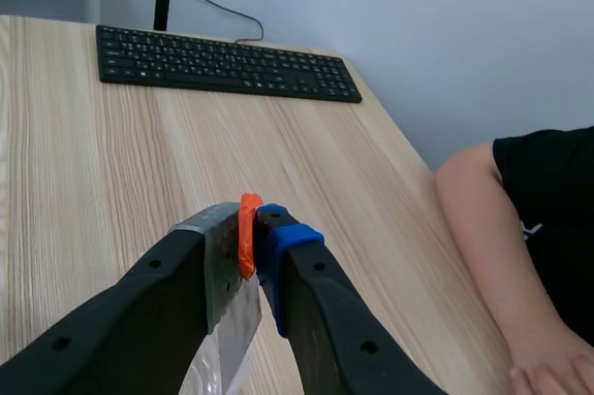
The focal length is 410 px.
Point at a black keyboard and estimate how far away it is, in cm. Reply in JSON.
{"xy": [133, 57], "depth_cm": 55.4}
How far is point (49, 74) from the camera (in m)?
0.499
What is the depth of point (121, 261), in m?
0.375
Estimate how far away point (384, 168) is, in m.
0.598
